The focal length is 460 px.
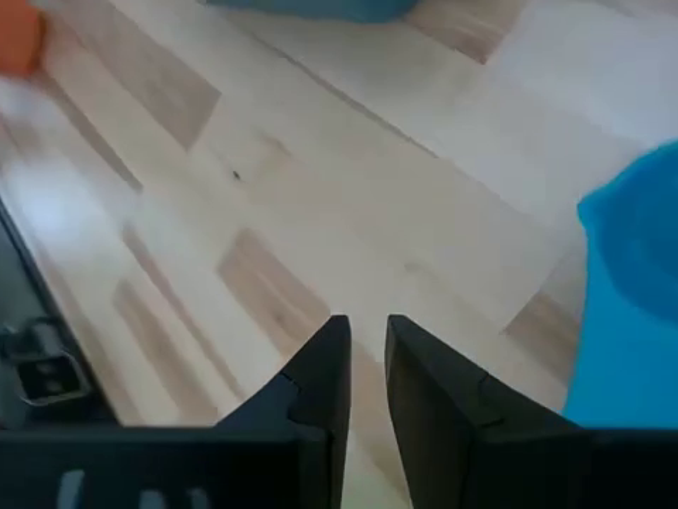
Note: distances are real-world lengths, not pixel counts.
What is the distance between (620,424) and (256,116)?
0.231 metres

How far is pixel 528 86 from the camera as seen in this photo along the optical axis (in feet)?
0.614

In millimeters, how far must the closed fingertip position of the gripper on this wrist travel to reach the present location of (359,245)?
121

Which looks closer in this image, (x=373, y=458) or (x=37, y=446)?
(x=37, y=446)

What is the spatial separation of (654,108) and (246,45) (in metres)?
0.218

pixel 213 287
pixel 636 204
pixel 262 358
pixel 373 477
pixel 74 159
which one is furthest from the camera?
pixel 74 159

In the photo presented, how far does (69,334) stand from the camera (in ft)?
1.235

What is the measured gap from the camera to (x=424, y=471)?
7.7cm

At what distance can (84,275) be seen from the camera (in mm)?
369

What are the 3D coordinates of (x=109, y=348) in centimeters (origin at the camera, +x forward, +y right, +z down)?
(34.4, -17.6, 7.2)

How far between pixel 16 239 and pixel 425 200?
0.422 meters

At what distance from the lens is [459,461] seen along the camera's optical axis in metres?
0.062

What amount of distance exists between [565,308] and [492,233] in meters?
0.040

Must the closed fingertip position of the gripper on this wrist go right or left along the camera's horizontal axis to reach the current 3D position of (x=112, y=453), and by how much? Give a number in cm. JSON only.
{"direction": "left", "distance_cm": 2.4}

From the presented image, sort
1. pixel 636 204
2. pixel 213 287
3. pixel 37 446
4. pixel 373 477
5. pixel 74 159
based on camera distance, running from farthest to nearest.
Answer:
pixel 74 159 > pixel 213 287 > pixel 373 477 > pixel 636 204 > pixel 37 446

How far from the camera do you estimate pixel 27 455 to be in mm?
33

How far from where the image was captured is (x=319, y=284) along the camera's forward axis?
9.42 inches

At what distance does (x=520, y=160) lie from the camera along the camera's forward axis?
18.8cm

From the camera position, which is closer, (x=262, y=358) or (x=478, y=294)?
(x=478, y=294)

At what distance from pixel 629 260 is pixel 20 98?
528 mm

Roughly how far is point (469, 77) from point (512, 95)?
0.069 ft

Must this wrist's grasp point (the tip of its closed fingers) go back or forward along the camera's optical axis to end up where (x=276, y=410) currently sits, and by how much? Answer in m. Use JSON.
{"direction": "back", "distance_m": 0.047}

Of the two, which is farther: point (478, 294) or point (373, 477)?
point (373, 477)

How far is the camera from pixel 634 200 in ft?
0.499

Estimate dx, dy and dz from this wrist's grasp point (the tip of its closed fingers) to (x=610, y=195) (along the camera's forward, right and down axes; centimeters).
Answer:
(4.3, 8.1, -3.9)

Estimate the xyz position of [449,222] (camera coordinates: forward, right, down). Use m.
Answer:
(0.203, 0.048, -0.014)

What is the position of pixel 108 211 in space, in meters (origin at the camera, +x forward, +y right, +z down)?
(0.354, -0.181, -0.034)
